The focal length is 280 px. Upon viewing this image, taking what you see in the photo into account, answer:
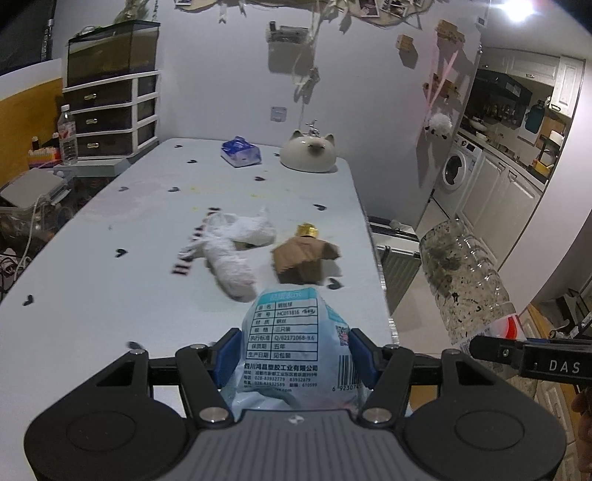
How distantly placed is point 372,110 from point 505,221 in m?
1.602

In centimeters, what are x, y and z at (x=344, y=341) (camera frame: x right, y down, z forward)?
(2.3, 3.2, 12.1)

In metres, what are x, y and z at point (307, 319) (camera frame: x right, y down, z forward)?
(0.006, 0.022, 0.124)

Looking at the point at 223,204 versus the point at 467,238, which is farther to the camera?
the point at 223,204

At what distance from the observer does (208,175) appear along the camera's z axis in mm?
698

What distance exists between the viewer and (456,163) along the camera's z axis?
7.631 feet

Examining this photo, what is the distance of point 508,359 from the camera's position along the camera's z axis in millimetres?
133

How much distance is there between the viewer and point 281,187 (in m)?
0.701

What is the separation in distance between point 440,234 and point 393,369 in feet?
0.611

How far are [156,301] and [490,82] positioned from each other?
3117mm

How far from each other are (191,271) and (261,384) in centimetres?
36.5

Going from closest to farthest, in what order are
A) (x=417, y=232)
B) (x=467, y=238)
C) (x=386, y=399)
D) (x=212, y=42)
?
(x=386, y=399) → (x=467, y=238) → (x=212, y=42) → (x=417, y=232)

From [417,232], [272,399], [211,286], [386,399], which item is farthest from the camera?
[417,232]

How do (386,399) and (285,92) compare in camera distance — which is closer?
(386,399)

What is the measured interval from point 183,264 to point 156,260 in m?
0.053

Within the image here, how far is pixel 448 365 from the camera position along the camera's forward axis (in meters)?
0.081

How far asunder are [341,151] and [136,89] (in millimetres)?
759

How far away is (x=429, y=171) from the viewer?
3.147ft

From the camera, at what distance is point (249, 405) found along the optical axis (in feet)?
0.336

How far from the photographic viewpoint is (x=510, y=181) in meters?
1.579

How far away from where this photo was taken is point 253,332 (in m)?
0.124

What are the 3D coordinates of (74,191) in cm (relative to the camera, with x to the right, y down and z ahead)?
(-75.2, -27.0, 69.2)
